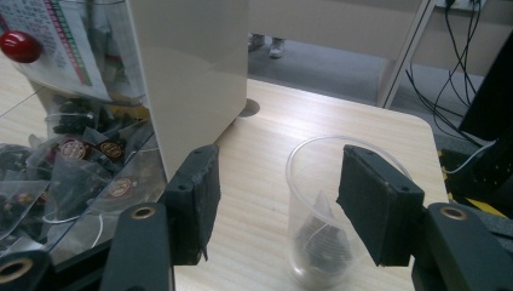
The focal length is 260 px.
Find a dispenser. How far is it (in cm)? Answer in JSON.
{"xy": [186, 73], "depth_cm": 19.2}
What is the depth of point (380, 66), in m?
2.030
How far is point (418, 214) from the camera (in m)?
0.069
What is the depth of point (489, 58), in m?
1.185
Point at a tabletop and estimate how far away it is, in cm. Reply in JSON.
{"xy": [290, 114], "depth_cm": 35.8}
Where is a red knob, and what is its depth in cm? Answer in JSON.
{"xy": [21, 46], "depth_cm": 14.5}
